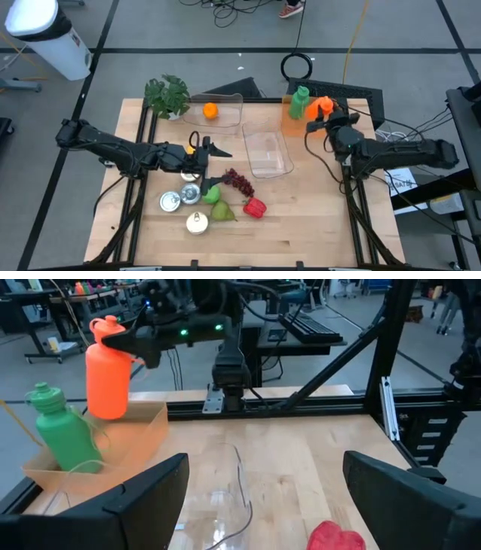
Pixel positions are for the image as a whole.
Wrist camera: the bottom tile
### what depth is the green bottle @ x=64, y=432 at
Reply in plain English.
42.7cm from the camera.

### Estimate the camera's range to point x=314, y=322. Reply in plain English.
It's roughly 106.3cm from the lens.

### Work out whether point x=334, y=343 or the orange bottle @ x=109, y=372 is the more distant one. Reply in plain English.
That's point x=334, y=343.

